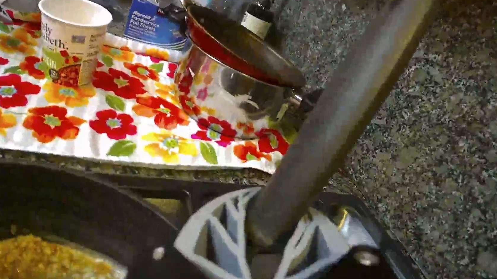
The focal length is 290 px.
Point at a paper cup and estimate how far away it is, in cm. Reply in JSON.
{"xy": [73, 39], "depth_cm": 32.1}
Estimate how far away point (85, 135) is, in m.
0.298
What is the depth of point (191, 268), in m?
0.072
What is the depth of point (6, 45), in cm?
36.2
